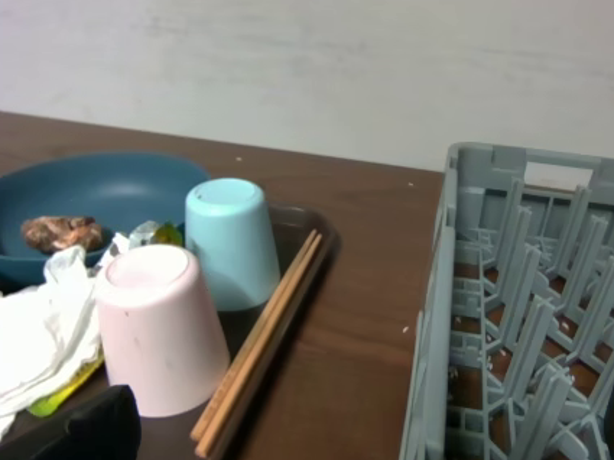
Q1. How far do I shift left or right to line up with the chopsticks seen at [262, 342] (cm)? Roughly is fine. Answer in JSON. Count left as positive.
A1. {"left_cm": 7}

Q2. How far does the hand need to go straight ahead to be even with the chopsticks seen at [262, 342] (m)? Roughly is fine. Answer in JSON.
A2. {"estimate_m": 0.19}

